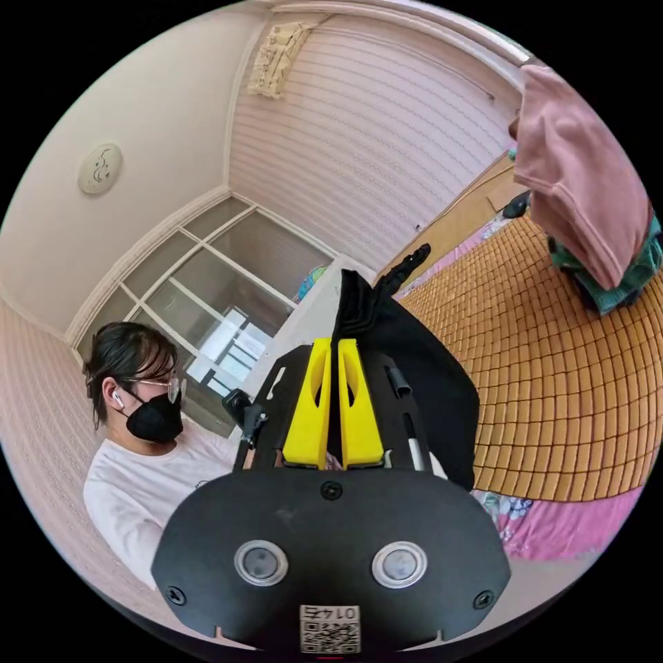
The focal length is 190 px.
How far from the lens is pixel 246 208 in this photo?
6.040 feet

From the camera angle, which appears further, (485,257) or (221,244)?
(221,244)

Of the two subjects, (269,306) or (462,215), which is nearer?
(462,215)

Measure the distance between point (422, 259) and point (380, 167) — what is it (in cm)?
91.0

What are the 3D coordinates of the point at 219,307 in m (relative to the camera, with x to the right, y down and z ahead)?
(-0.993, -0.263, 1.513)

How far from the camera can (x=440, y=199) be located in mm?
1150

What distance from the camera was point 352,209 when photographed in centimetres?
157.0

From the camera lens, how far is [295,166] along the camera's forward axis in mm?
1345

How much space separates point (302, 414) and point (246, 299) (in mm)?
1822

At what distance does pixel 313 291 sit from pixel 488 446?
172.7 centimetres

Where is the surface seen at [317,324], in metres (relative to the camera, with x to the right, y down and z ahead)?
(-0.140, -0.112, 1.674)

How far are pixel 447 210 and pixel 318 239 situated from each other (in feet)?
4.52

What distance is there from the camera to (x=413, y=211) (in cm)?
134.8

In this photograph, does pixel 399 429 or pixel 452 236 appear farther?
pixel 452 236

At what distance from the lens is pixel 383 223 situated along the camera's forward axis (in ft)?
5.14

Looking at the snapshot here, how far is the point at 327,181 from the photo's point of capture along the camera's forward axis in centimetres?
140.5

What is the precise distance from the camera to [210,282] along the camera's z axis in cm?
152.1

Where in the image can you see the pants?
[407, 373]
